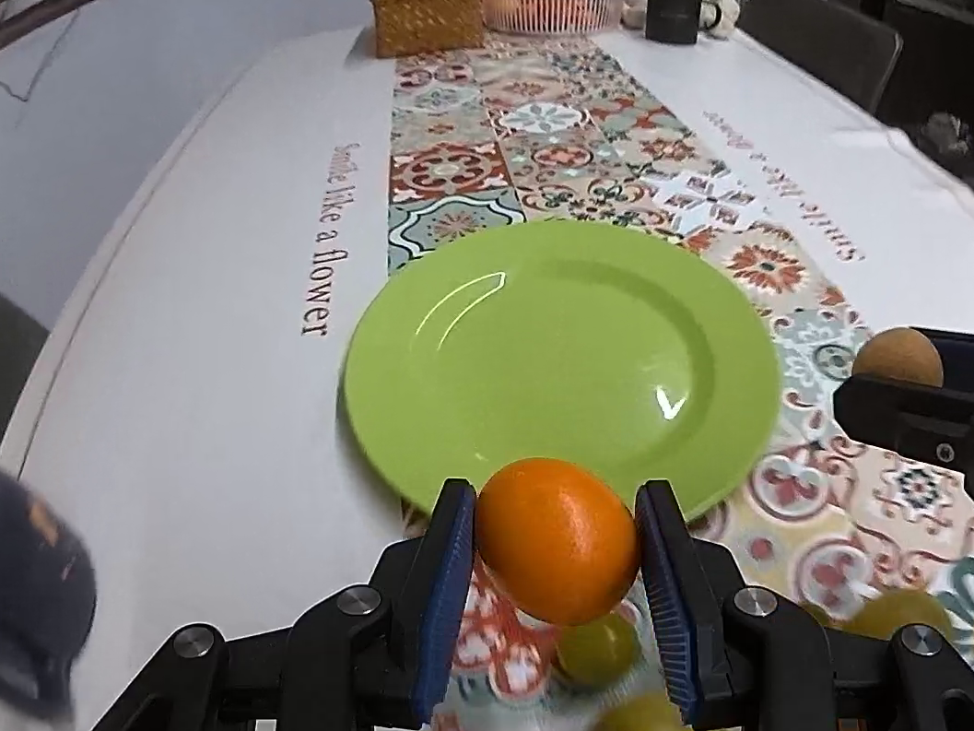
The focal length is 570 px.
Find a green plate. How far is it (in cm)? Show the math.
Location: (600, 347)
Edge pixels: (346, 358), (778, 375)
Span in the image = √((778 - 346)² + (375 - 358)²) = 432 px
Actual span ≈ 21.6 cm
Distance from the camera = focal length · actual span / span in the image = 570 · 21.6 / 432 = 28.5 cm
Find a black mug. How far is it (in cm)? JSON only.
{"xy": [672, 14], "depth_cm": 72.6}
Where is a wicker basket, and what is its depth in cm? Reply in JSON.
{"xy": [431, 10], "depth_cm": 67.4}
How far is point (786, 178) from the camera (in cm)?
45.6
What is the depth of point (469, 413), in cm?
26.9
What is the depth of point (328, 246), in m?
0.38
